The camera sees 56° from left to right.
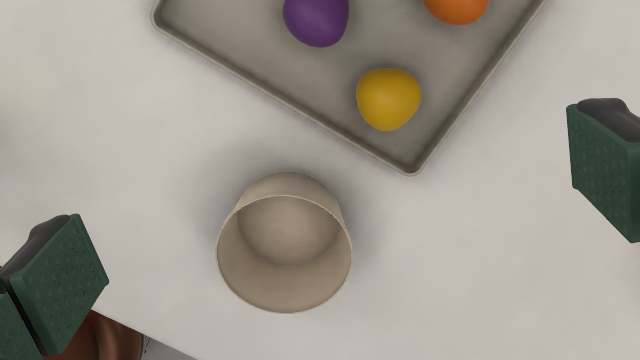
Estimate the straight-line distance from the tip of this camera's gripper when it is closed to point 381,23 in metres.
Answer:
0.276

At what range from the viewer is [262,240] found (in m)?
0.487

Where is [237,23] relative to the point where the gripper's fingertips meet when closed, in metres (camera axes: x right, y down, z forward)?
(-0.058, -0.115, 0.248)

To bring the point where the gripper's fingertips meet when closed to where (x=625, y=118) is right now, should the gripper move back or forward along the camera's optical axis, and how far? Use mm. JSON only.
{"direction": "back", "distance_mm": 30}

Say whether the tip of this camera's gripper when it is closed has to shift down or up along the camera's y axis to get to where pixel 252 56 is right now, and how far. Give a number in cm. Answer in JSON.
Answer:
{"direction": "up", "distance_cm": 9.4}

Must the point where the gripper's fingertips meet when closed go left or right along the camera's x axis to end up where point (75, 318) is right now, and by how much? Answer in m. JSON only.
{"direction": "left", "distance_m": 0.066}

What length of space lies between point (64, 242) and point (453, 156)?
1.129ft

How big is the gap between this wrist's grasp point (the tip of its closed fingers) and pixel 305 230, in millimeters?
314

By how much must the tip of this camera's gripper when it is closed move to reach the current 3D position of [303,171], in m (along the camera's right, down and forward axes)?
(-0.013, -0.012, 0.294)

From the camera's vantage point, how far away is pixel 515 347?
1.735 ft

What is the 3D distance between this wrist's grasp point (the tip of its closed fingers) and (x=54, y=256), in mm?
73

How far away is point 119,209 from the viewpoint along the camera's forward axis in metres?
0.479

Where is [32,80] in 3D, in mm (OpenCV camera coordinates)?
(-211, -73, 438)

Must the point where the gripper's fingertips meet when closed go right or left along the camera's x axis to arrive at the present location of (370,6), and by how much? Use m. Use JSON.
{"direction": "right", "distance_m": 0.034}

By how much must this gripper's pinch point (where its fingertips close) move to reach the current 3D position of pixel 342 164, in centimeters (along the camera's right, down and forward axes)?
(1.7, -1.7, 29.1)

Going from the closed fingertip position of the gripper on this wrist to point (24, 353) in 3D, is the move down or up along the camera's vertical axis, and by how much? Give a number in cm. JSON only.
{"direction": "down", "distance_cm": 3.5}

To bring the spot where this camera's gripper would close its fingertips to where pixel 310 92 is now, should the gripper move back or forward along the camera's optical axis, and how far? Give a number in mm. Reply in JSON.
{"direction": "forward", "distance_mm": 267}

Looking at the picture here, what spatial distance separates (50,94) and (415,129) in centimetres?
27.2

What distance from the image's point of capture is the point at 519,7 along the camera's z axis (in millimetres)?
412

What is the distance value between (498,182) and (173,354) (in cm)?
119.0
